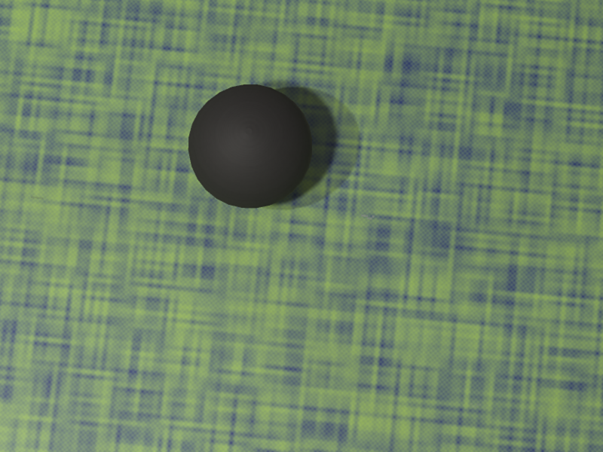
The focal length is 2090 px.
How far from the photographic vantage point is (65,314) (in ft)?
2.115

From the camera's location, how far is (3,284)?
64.7 centimetres

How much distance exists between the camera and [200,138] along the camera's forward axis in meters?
0.624

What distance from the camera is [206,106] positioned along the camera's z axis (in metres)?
0.628

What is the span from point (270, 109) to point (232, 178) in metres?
0.024

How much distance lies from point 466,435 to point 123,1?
17.5 centimetres

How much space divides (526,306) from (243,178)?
0.099m

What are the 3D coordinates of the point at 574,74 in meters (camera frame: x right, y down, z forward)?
(0.086, -0.048, 0.659)

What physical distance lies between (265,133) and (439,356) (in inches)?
3.52

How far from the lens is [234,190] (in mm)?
623

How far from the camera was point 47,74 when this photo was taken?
66.0cm

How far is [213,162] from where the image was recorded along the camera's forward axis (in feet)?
2.036

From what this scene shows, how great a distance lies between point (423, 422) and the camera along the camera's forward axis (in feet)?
2.093

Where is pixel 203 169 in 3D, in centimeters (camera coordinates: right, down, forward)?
(-2.9, -1.7, 62.5)

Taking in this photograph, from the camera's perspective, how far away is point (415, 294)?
64.6 cm

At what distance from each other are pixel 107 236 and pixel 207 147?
5.1 centimetres

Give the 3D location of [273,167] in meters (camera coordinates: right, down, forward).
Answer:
(-0.008, -0.017, 0.619)

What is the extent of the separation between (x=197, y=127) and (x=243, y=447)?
0.099 meters
